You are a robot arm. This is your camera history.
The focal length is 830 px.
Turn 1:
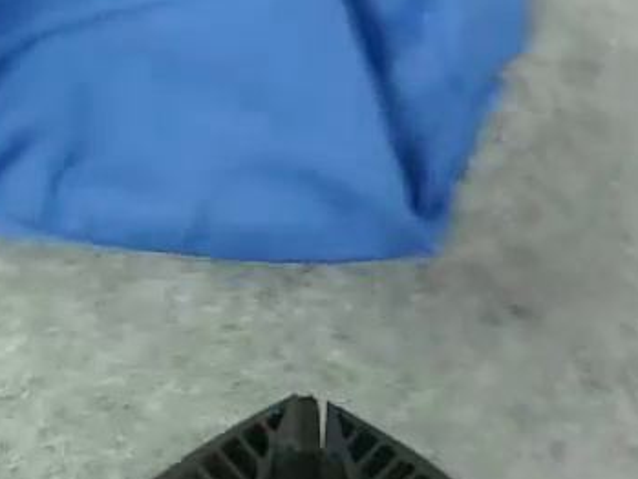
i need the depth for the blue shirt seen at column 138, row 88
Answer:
24.2 cm
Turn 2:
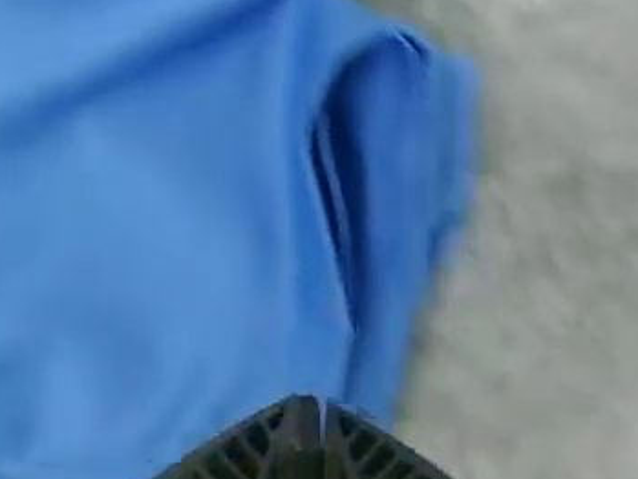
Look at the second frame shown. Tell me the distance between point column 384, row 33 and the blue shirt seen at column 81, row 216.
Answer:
10.0 cm
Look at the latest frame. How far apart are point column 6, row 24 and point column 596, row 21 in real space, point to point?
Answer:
17.0 cm
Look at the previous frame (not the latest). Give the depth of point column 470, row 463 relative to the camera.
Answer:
25.2 cm
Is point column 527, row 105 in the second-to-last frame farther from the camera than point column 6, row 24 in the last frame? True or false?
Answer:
true
